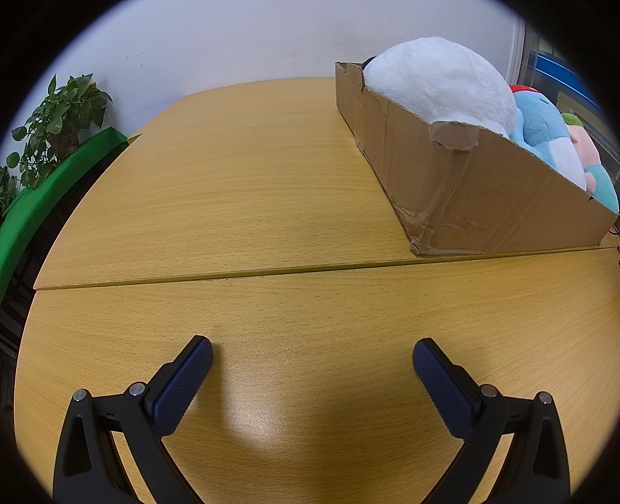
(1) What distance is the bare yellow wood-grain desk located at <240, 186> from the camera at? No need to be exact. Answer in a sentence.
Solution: The bare yellow wood-grain desk located at <240, 186> appears at a camera distance of 18 centimeters.
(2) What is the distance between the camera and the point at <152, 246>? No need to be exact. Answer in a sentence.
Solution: Looking through the camera, the point at <152, 246> is about 15 centimeters away.
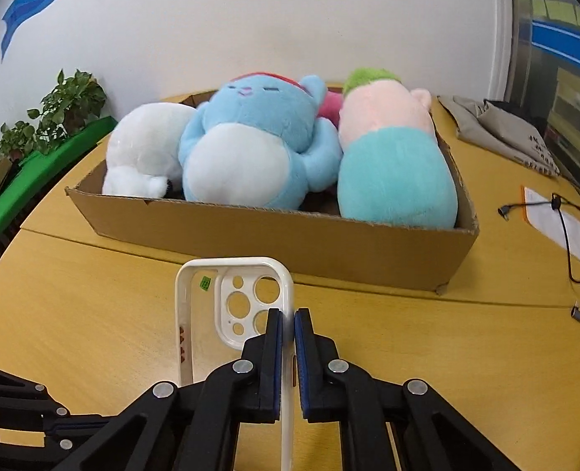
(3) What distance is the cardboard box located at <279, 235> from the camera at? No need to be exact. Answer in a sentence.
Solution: The cardboard box located at <279, 235> appears at a camera distance of 19 centimeters.
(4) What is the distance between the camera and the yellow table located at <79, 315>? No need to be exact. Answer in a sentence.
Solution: Looking through the camera, the yellow table located at <79, 315> is about 21 centimeters away.
